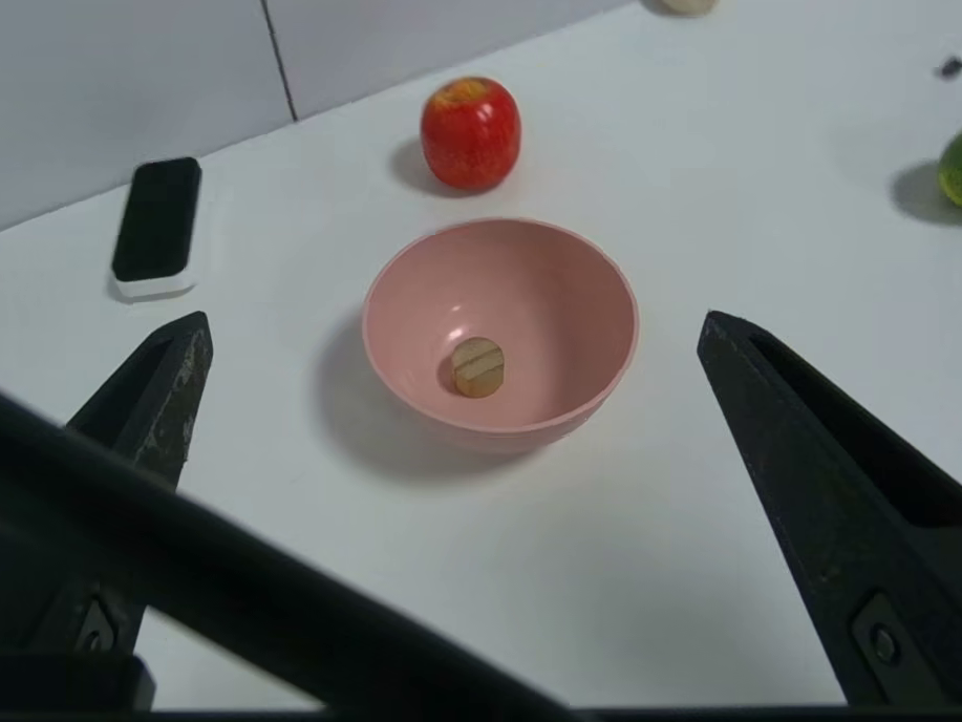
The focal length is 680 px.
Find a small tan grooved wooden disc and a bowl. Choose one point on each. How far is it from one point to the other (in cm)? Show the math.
Small tan grooved wooden disc: at (478, 356), depth ≈ 41.1 cm
Bowl: at (507, 279), depth ≈ 42.9 cm
Difference in the image plane ≈ 5.2 cm
Depth difference = 42.9 − 41.1 = 1.8 cm
Straight-line distance = √(difference in the image plane² + depth difference²) = √(5.2² + 1.8²) = 5.5 cm
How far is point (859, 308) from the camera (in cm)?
42.5
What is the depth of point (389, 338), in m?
0.40
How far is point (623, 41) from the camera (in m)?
0.64
